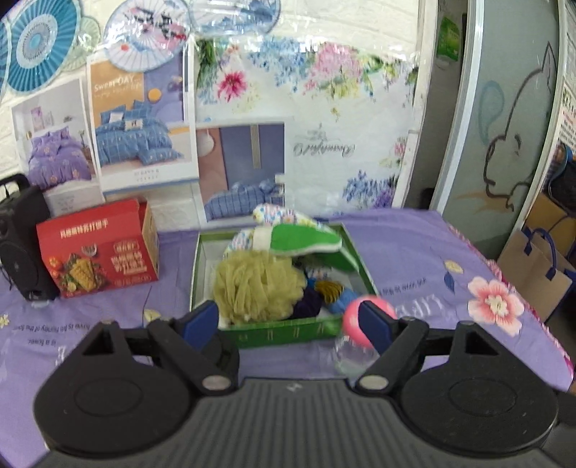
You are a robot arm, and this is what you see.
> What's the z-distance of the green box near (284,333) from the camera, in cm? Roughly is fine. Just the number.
36
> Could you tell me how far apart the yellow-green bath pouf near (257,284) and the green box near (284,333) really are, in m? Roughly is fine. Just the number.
0.09
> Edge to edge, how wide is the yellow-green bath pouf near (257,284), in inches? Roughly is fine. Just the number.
5
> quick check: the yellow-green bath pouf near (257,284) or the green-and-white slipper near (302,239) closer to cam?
yellow-green bath pouf
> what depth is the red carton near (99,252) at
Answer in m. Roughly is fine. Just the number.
0.38
